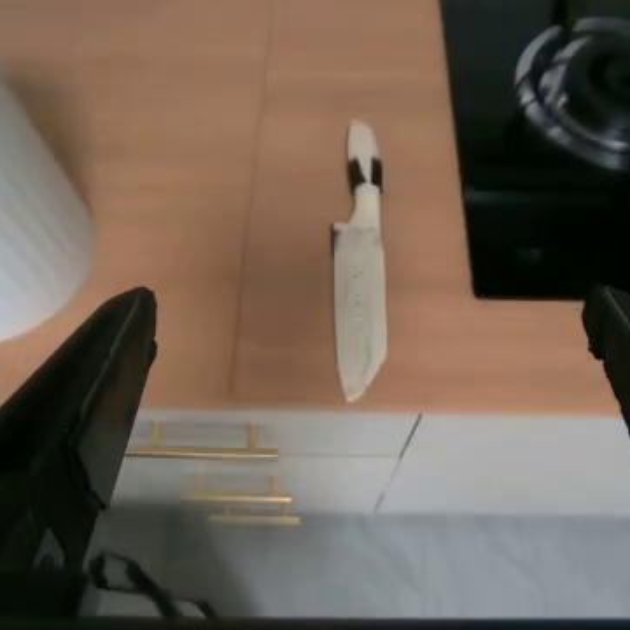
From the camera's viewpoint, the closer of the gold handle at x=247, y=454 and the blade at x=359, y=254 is the blade.
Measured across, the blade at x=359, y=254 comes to 4 centimetres.
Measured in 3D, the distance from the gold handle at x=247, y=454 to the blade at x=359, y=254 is 23 centimetres.
